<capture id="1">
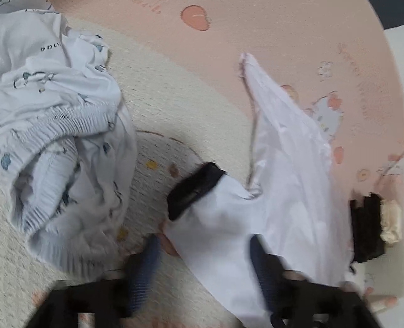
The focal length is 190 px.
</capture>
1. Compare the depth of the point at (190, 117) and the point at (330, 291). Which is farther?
point at (190, 117)
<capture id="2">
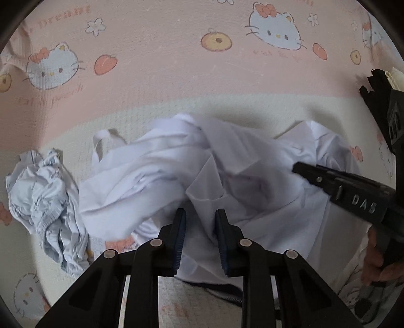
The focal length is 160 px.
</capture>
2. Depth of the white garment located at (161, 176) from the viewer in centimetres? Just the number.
11.9
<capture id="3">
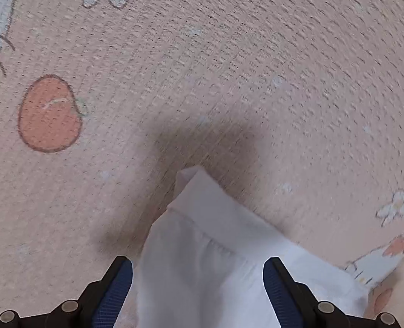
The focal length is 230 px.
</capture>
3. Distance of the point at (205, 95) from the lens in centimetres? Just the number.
8.4
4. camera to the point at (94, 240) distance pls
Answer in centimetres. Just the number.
13.8
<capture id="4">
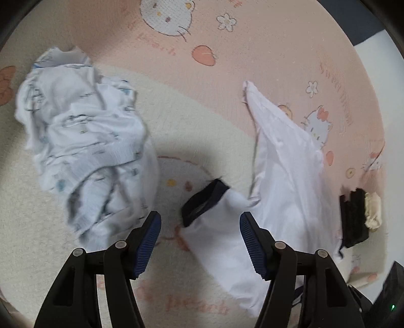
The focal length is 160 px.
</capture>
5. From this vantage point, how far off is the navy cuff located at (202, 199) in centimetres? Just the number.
18.4
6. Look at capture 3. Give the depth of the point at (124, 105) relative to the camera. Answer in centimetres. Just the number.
8.8
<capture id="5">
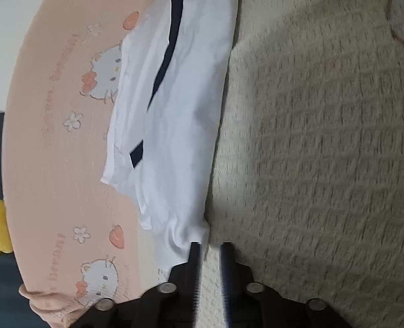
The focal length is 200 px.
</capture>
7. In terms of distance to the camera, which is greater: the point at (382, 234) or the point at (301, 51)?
point at (301, 51)
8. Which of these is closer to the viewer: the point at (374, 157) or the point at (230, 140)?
point at (374, 157)
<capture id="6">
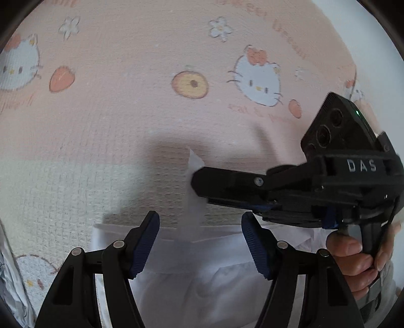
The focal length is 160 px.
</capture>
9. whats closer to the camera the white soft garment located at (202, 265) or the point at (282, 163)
white soft garment located at (202, 265)
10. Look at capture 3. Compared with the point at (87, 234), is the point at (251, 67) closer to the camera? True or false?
True.
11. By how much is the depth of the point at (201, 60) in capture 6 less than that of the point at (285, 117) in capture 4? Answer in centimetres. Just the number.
13.8
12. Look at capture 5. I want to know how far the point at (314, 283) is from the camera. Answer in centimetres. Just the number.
7.1
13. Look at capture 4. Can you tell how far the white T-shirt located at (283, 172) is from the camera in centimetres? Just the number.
27.9
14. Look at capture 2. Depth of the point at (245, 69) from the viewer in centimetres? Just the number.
23.4
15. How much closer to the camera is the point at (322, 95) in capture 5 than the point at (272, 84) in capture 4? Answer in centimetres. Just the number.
28.9
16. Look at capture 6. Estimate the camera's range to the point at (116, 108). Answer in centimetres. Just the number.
19.7
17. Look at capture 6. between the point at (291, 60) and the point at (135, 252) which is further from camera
point at (291, 60)
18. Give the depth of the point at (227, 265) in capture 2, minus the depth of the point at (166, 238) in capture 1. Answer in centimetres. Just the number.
-8.5
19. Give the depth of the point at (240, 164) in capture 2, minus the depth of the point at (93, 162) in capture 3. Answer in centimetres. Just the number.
3.0
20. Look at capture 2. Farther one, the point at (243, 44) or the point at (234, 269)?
point at (243, 44)
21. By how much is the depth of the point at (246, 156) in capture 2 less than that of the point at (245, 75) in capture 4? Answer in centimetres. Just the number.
20.1
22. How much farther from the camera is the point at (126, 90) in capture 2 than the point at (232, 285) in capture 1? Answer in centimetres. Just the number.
7.7
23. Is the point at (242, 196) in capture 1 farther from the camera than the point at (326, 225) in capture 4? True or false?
False.
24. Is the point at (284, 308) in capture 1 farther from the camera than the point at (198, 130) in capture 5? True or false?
False.
